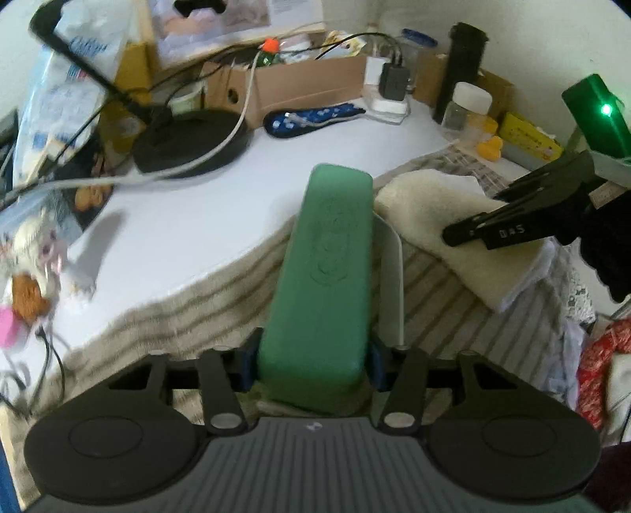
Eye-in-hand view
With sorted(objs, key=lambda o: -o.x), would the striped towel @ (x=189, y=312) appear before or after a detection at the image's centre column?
after
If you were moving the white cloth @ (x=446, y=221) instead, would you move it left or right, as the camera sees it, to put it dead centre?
left
